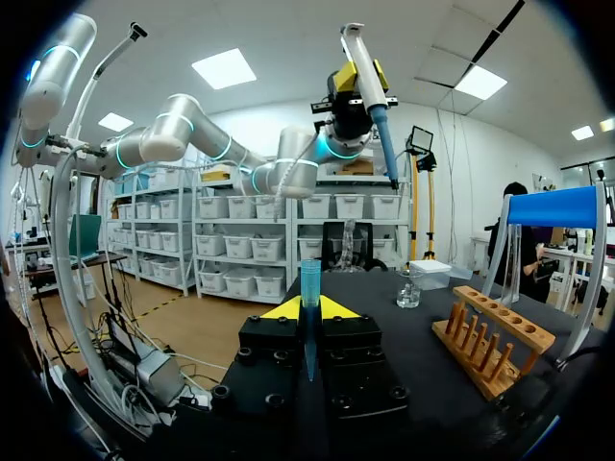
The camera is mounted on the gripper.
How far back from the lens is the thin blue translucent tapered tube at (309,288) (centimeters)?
10.8
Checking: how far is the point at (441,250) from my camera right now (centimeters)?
223.4
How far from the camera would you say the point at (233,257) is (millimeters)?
2003
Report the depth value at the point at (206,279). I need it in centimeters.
203.5
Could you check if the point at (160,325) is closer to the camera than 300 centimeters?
Yes.
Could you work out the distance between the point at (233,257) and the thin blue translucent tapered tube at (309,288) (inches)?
82.2
